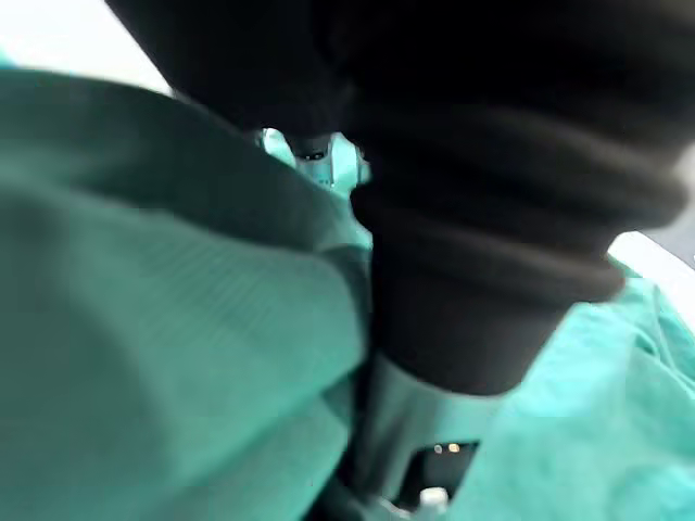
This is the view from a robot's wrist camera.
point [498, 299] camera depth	62 millimeters
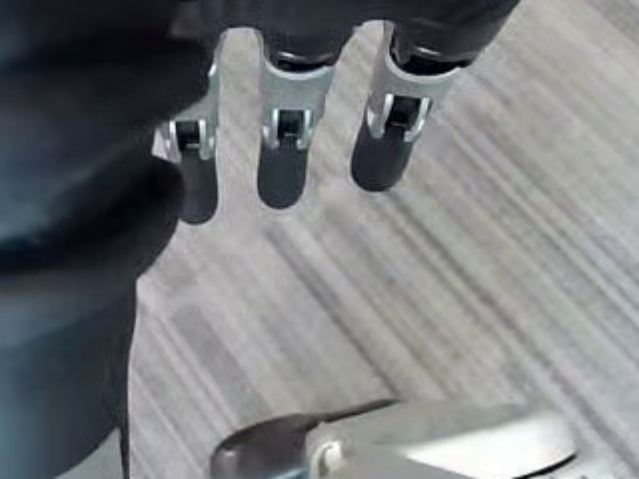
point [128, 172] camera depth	60 millimeters
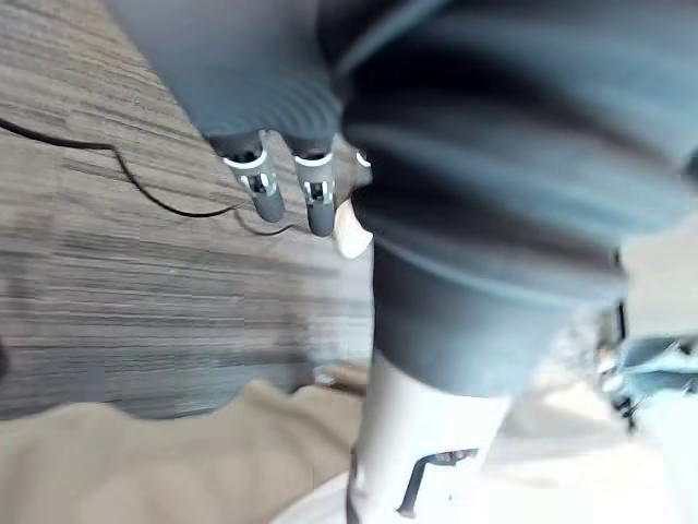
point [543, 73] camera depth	45 millimeters
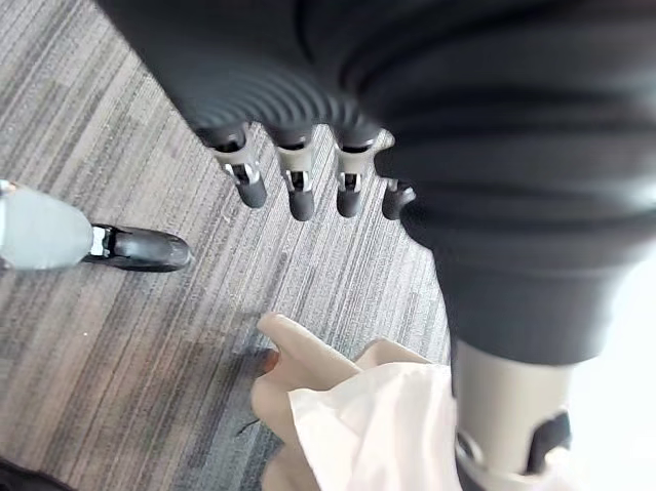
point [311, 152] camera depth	150 millimeters
